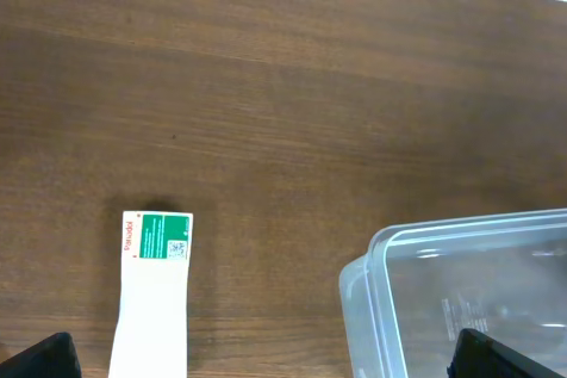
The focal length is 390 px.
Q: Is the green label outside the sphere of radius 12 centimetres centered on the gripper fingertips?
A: yes
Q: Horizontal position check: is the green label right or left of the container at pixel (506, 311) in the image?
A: left
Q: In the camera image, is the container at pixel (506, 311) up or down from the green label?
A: down
